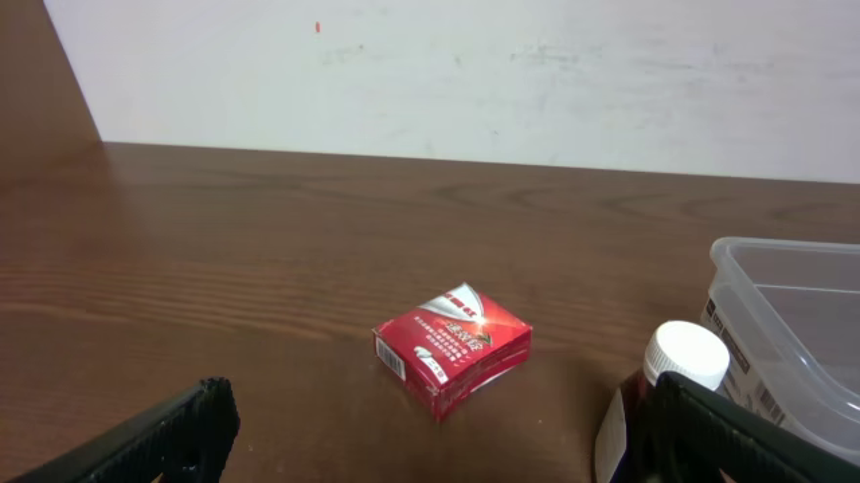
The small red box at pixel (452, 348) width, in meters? Approximately 0.086 m
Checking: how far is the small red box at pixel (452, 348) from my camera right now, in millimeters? Approximately 278 mm
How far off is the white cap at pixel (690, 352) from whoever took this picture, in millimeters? Approximately 182 mm
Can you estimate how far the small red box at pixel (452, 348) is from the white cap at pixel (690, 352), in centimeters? Approximately 13.7 cm
